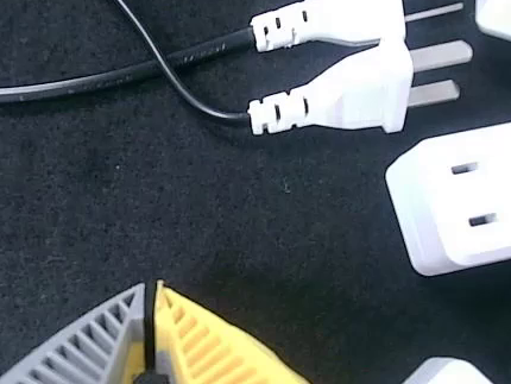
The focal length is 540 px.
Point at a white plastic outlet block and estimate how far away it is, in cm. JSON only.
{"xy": [493, 193], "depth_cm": 11.7}
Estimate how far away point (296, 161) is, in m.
0.147
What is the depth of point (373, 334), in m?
0.138
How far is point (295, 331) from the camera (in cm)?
14.0
